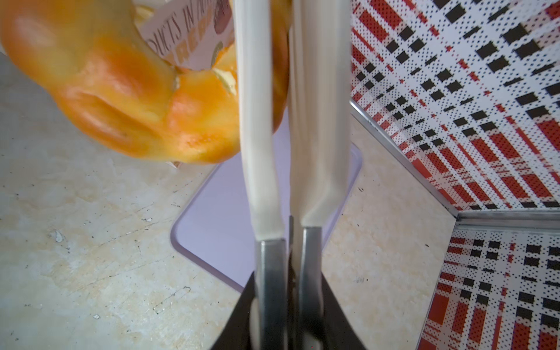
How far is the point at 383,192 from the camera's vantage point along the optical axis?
497 millimetres

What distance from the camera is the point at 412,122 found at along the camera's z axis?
19.99 inches

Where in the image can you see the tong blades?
[260, 121]

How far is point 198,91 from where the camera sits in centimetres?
8.0

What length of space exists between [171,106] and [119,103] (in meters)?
0.016

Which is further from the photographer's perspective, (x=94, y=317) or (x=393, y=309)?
(x=393, y=309)

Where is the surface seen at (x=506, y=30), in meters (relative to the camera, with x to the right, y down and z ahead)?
(0.336, -0.199, 0.296)

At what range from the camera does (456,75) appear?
1.231ft

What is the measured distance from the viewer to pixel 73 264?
0.296 metres

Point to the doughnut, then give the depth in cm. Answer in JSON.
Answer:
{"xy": [121, 100], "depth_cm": 7.0}

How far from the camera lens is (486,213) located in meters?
0.537

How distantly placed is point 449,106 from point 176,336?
0.665 meters

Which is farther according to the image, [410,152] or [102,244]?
[410,152]

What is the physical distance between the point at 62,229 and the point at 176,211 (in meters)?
0.155

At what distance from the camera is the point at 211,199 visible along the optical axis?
368mm

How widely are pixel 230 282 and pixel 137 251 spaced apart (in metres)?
0.161

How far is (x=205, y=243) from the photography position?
353 millimetres

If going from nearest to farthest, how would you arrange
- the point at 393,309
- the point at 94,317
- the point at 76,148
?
the point at 94,317 → the point at 76,148 → the point at 393,309

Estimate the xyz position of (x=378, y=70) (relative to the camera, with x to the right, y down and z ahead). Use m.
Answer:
(0.223, -0.222, 0.464)
